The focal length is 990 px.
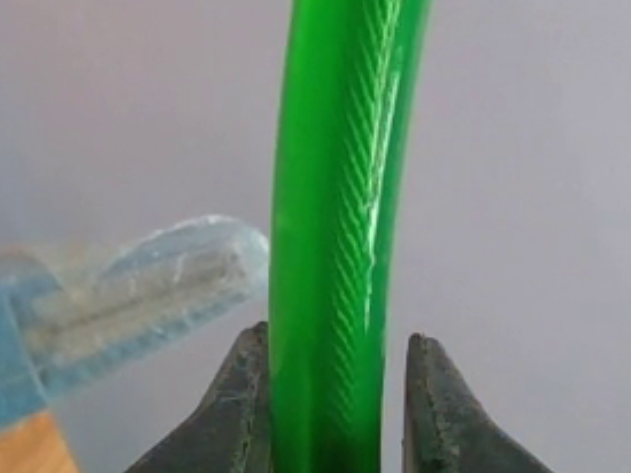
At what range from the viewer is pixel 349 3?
8.2 cm

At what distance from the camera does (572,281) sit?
0.728 meters

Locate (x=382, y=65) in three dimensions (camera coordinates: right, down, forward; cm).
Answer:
(0.6, -1.4, 8.4)

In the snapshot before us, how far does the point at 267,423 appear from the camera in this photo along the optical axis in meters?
0.105

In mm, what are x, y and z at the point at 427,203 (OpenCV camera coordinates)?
(83, -24, 729)

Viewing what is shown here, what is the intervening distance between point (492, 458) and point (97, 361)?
20.11 inches

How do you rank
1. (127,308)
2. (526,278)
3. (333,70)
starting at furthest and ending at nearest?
1. (526,278)
2. (127,308)
3. (333,70)

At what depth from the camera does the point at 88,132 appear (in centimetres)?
74.5

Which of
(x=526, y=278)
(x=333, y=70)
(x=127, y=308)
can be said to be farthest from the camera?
(x=526, y=278)

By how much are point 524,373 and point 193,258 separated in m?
0.300

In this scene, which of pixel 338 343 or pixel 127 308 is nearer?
pixel 338 343

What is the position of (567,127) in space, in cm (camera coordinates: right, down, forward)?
(18.2, -7.8, 70.6)

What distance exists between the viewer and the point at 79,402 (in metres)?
0.789

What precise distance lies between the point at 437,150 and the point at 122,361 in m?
0.277

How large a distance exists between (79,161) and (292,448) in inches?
26.66

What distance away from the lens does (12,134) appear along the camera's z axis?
750 millimetres

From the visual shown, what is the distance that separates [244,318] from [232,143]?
0.132 metres

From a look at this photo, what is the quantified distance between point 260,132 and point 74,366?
236mm

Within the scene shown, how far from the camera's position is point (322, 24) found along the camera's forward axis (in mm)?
83

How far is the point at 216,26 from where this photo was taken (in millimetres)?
720

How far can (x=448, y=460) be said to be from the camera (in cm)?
9.5

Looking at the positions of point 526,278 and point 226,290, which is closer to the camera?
point 226,290
